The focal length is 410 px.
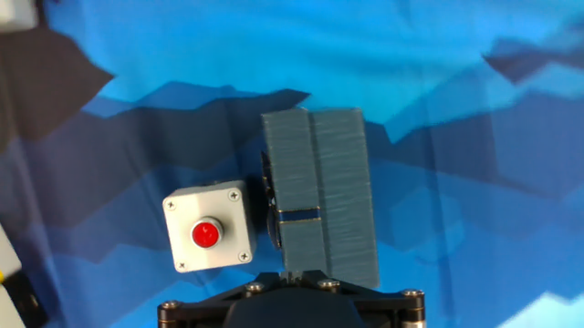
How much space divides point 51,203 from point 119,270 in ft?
0.345

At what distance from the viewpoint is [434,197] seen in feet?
1.513

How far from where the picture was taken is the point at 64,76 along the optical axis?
0.438 m

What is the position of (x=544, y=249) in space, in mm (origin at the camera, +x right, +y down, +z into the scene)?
(283, 90, 470)

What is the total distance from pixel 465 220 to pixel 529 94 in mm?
151

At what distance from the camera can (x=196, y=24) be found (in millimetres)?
431

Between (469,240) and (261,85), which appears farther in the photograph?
(469,240)

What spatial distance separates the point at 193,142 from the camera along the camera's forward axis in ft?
1.474

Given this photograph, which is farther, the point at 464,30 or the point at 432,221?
the point at 432,221

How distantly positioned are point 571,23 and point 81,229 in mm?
574

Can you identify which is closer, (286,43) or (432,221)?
(286,43)

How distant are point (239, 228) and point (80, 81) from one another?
236 millimetres

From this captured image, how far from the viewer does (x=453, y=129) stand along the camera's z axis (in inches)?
17.69

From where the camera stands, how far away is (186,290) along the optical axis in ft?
1.563

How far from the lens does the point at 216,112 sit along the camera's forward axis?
44.5 centimetres

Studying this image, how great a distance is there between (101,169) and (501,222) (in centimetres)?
44.8

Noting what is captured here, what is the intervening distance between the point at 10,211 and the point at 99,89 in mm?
172

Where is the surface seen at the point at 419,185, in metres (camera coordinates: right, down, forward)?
(0.138, 0.017, 0.459)

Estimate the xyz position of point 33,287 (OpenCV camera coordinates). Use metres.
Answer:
(-0.302, 0.135, 0.474)

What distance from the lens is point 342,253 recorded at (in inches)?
12.64

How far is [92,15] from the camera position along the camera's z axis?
1.408 feet
